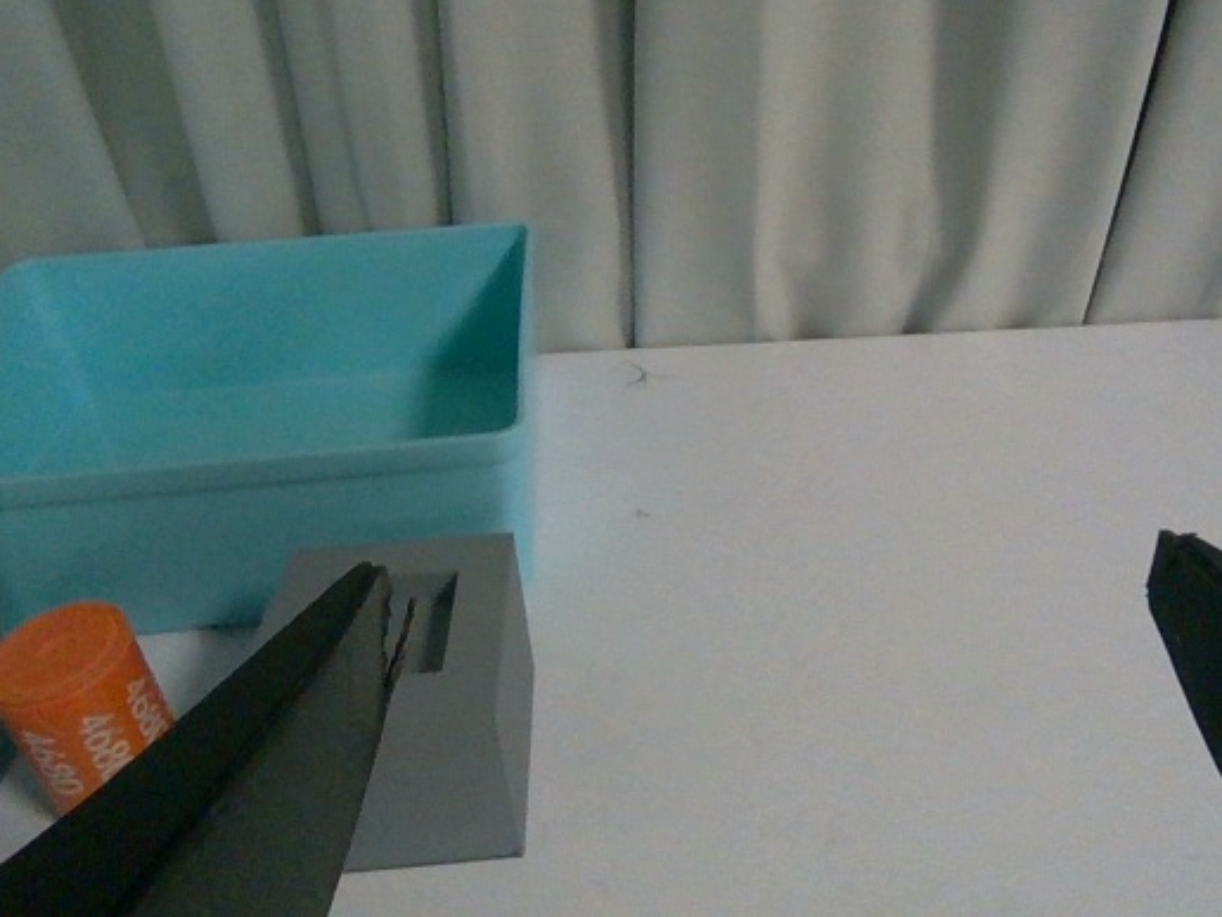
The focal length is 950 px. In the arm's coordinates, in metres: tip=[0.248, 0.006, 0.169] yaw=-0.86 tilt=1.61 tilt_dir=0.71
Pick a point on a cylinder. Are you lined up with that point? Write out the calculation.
Cylinder: at (72, 700)
Spot straight below the gripper: below the image
Gap right in the image ≈ -0.216 m
Gap up in the image ≈ 0.152 m
Image right, in the arm's axes = (cos(yaw), sin(yaw)) = (cos(-0.86), sin(-0.86)) = (0.652, -0.758)
Image up, in the arm's axes = (-sin(yaw), cos(yaw)) = (0.758, 0.652)
Move = gap right × image right + gap up × image up = -0.216 × (0.652, -0.758) + 0.152 × (0.758, 0.652) = (-0.026, 0.263) m
New position = tip + move = (0.248, 0.006) + (-0.026, 0.263) = (0.222, 0.269) m
Length of the move = √((-0.026)² + 0.263²) = 0.264 m
Lined up (within 0.02 m)? 0.264 ≥ 0.02, so no
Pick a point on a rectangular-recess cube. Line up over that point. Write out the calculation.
Rectangular-recess cube: at (448, 700)
Spot straight below the gripper: below the image
Gap right in the image ≈ -0.082 m
Gap up in the image ≈ 0.143 m
Image right, in the arm's axes = (cos(yaw), sin(yaw)) = (cos(-0.86), sin(-0.86)) = (0.652, -0.758)
Image up, in the arm's axes = (-sin(yaw), cos(yaw)) = (0.758, 0.652)
Move = gap right × image right + gap up × image up = -0.082 × (0.652, -0.758) + 0.143 × (0.758, 0.652) = (0.055, 0.155) m
New position = tip + move = (0.248, 0.006) + (0.055, 0.155) = (0.303, 0.161) m
Length of the move = √(0.055² + 0.155²) = 0.164 m
Already lined up (within 0.02 m)? 0.164 ≥ 0.02, so no
